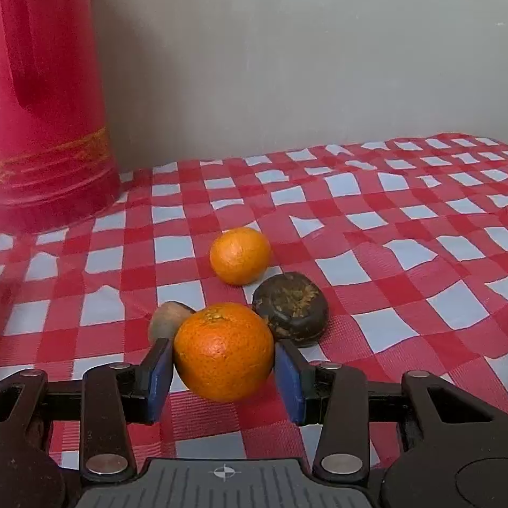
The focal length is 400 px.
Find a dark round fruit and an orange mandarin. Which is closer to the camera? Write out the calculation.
Dark round fruit: pixel (289, 308), depth ≈ 20.6 cm
Orange mandarin: pixel (224, 351), depth ≈ 13.0 cm
Depths: 13.0 < 20.6
Answer: orange mandarin
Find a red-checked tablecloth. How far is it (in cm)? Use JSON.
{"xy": [411, 257], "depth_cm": 26.4}
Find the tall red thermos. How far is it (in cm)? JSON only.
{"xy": [32, 59], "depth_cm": 27.2}
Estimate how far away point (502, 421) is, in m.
0.063
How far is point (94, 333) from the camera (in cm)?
23.2
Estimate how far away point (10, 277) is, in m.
0.291
